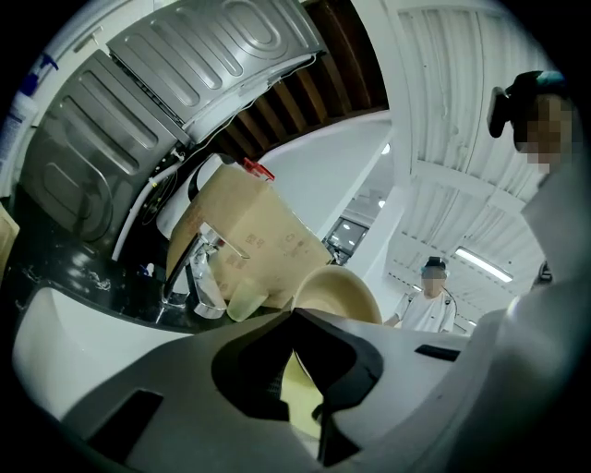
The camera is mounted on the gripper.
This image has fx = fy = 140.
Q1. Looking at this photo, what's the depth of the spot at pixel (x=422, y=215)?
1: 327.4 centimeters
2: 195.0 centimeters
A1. 2

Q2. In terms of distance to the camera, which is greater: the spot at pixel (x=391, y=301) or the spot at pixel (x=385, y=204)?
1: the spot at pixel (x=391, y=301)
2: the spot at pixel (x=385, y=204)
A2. 1

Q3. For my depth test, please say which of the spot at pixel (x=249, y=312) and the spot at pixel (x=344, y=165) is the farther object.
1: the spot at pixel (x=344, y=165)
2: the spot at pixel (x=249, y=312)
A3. 1

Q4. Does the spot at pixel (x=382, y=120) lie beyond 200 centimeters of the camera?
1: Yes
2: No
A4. 2

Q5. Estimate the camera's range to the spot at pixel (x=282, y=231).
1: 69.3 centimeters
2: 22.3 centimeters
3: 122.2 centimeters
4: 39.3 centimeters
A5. 4

